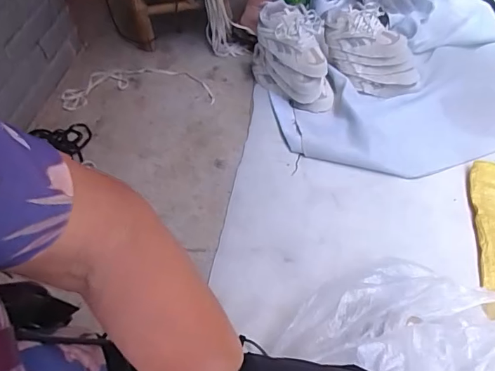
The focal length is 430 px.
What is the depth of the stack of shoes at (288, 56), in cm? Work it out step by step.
Opposite edges: (281, 1), (298, 108)
Physical size ~ 29.2 cm
Size in pixels = sqrt((298 - 281)**2 + (108 - 1)**2) = 108 px
Depth = focal length * physical size / size in pixels = 430 * 29.2 / 108 = 116.3 cm
